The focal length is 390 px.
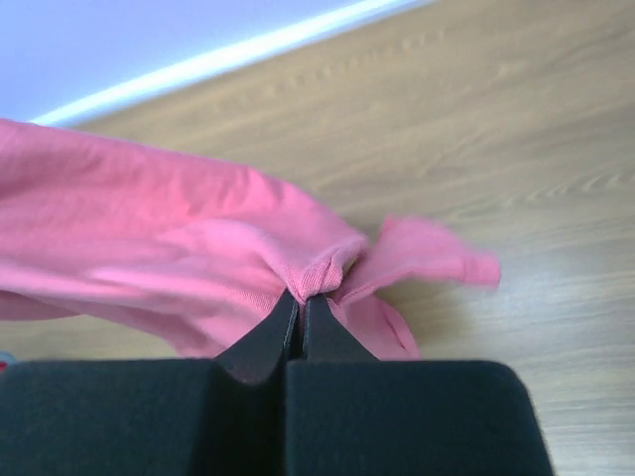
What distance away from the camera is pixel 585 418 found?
34.7 centimetres

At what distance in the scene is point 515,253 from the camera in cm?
40.0

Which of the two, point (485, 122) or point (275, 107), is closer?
point (485, 122)

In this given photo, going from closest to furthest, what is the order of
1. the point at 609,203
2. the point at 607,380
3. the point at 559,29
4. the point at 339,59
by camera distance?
the point at 607,380
the point at 609,203
the point at 559,29
the point at 339,59

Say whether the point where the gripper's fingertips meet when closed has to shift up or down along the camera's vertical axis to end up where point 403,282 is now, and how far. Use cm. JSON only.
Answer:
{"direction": "down", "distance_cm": 2.7}

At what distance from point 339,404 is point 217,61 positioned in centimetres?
67.2

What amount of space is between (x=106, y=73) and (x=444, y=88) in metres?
0.546

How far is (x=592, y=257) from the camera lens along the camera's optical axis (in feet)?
1.231

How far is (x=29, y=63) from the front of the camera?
0.614m

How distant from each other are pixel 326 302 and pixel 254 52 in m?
0.569

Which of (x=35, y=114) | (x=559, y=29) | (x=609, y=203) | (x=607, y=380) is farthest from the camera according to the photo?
(x=35, y=114)

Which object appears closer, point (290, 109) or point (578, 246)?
point (578, 246)

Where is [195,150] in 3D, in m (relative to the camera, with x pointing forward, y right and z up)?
(0.582, -0.186, 0.135)

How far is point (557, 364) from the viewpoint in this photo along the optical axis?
0.364 m

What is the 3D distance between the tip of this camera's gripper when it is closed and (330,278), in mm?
17

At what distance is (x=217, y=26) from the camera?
570 mm

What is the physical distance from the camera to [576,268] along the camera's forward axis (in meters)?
0.378

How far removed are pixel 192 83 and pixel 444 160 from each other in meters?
0.417

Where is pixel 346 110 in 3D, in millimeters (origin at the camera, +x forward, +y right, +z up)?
(510, 35, 170)

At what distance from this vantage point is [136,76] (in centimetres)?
65.6

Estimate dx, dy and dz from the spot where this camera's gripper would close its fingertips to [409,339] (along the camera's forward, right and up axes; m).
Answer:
(0.256, 0.099, -0.084)

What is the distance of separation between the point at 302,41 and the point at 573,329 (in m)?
0.502

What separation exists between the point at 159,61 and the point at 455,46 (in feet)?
1.505

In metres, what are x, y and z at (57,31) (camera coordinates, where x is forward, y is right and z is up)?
(0.560, -0.383, 0.304)

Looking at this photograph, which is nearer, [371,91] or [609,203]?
[609,203]

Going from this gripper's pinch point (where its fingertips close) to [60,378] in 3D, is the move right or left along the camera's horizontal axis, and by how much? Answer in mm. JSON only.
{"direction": "left", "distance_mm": 16}

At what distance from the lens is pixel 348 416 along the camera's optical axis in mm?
31
